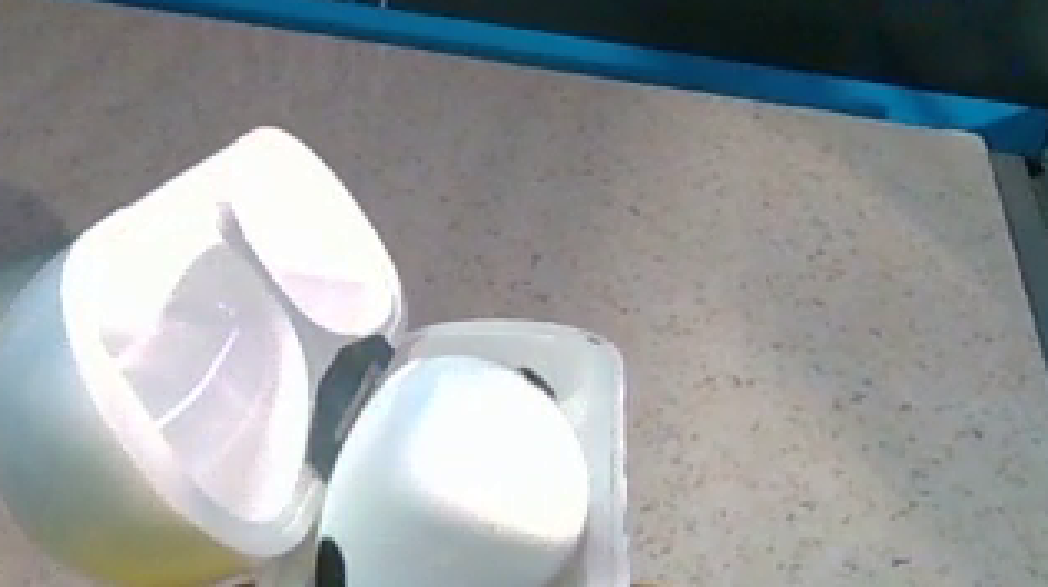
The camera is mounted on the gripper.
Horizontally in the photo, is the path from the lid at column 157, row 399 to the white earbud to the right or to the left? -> Right
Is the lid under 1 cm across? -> Nope
